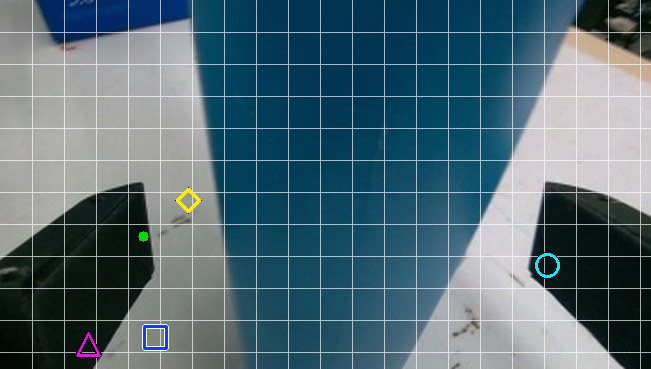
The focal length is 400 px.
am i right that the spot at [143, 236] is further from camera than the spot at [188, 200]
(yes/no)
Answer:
no
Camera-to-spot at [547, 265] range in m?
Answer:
0.091 m
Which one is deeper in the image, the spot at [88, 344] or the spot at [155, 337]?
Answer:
the spot at [155, 337]
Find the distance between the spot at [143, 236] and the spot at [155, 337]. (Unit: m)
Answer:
0.078 m
